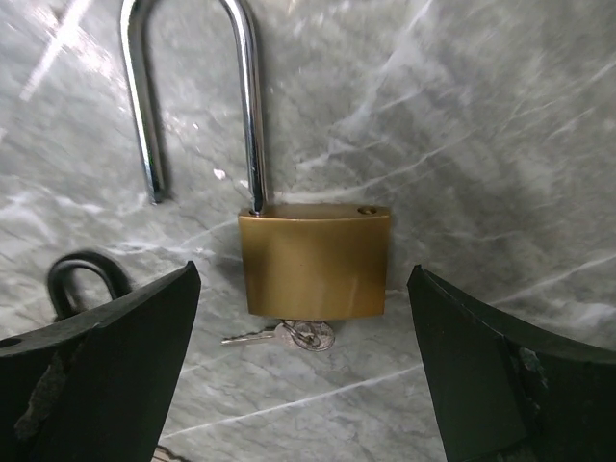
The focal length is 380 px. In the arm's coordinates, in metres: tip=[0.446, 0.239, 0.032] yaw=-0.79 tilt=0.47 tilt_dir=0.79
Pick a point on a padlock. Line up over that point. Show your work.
Padlock: at (313, 257)
Spot straight below the gripper: (301, 275)
Offset right in the image: about 0.004 m
Offset up in the image: about 0.009 m
Image right, in the arm's axes = (cos(yaw), sin(yaw)) = (cos(-0.79), sin(-0.79)) = (0.704, -0.710)
Image up, in the arm's axes = (-sin(yaw), cos(yaw)) = (0.710, 0.704)
Move = offset right * image right + offset up * image up = 0.004 * (0.704, -0.710) + 0.009 * (0.710, 0.704) = (0.009, 0.003) m
Goal = tip + move = (0.446, 0.239) + (0.009, 0.003) = (0.455, 0.242) m
Distance to move = sqrt(0.009^2 + 0.003^2) = 0.009 m
Lined up before moving (within 0.02 m)? 0.009 < 0.02, so yes
